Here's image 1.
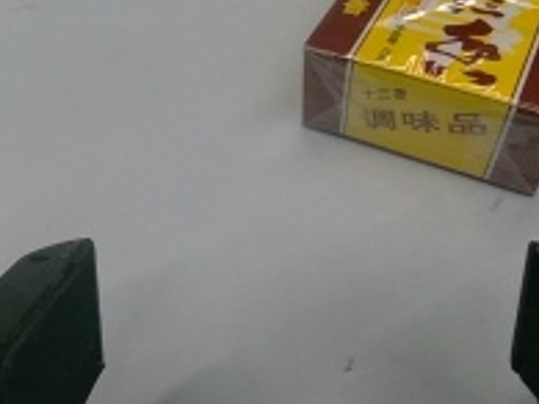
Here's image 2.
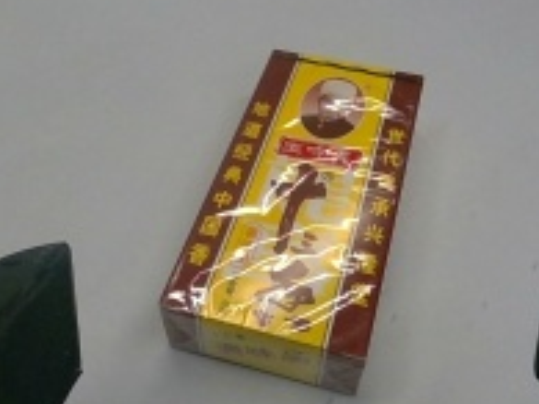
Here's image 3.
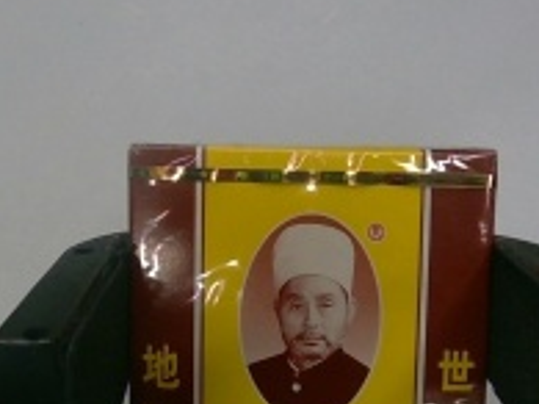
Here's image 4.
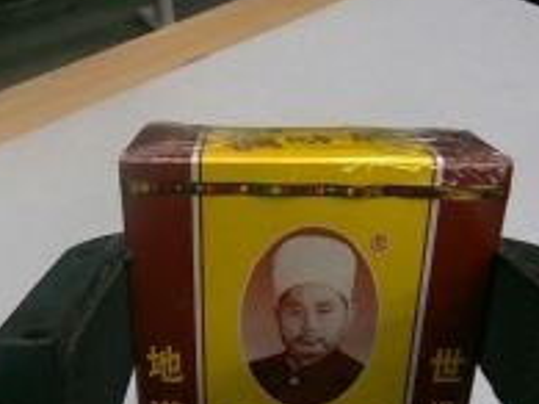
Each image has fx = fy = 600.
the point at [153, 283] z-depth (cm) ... 8.9
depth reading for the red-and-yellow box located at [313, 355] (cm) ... 9.3
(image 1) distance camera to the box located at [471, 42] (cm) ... 13.8
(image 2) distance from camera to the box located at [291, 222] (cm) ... 18.1
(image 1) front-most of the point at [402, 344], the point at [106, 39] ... point at [402, 344]
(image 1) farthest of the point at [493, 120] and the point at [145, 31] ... point at [145, 31]
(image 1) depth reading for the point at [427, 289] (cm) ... 12.6
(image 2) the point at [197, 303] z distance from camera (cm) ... 16.2
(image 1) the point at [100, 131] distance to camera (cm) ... 15.7
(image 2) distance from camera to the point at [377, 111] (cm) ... 21.3
